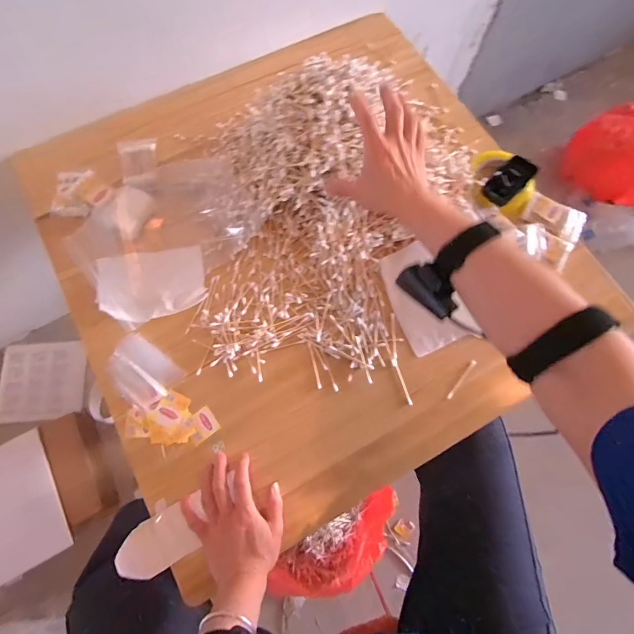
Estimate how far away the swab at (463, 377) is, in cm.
54.8
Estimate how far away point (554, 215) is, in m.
0.607
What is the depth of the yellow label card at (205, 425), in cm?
53.9
